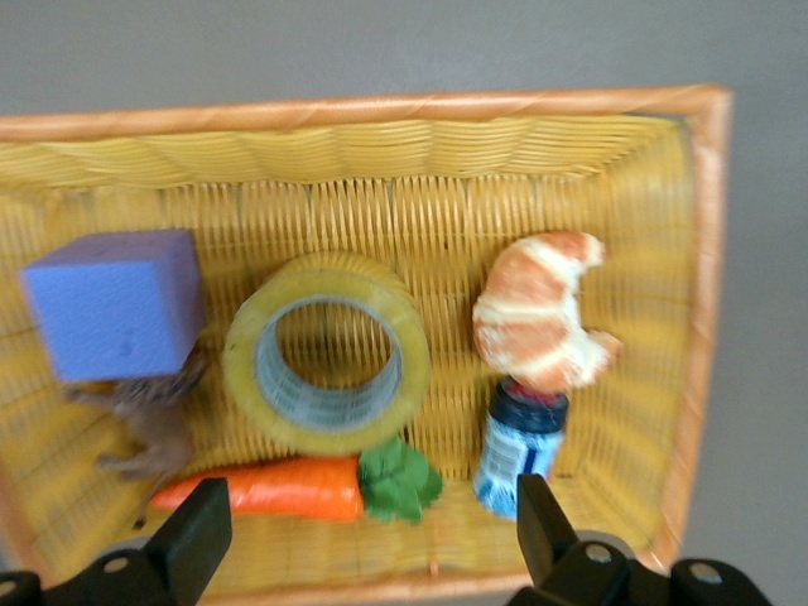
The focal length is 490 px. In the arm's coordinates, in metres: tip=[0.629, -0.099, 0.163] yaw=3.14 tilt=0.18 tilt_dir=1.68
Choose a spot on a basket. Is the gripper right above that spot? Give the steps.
Basket: at (419, 183)
Going straight down, the gripper lands at: (382, 328)
Gap right in the picture ≈ 0.025 m
Gap up in the picture ≈ 0.090 m
Picture right, in the arm's axes = (cos(yaw), sin(yaw)) = (cos(3.14), sin(3.14)) = (-1.000, 0.002)
Picture up, in the arm's axes = (-sin(yaw), cos(yaw)) = (-0.002, -1.000)
Move = gap right * picture right + gap up * picture up = 0.025 * (-1.000, 0.002) + 0.090 * (-0.002, -1.000) = (-0.025, -0.090) m
Target = tip + move = (0.629, -0.099) + (-0.025, -0.090) = (0.604, -0.189) m
Distance to move = sqrt((-0.025)^2 + (-0.090)^2) = 0.093 m
Lined up (within 0.02 m)? 0.093 >= 0.02, so no
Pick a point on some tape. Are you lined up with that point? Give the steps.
Tape: at (316, 419)
Going straight down, the gripper lands at: (382, 328)
Gap right in the picture ≈ -0.040 m
Gap up in the picture ≈ -0.043 m
Picture right, in the arm's axes = (cos(yaw), sin(yaw)) = (cos(3.14), sin(3.14)) = (-1.000, 0.002)
Picture up, in the arm's axes = (-sin(yaw), cos(yaw)) = (-0.002, -1.000)
Move = gap right * picture right + gap up * picture up = -0.040 * (-1.000, 0.002) + (-0.043) * (-0.002, -1.000) = (0.040, 0.043) m
Target = tip + move = (0.629, -0.099) + (0.040, 0.043) = (0.669, -0.056) m
Distance to move = sqrt(0.040^2 + 0.043^2) = 0.059 m
Lined up (within 0.02 m)? 0.059 >= 0.02, so no
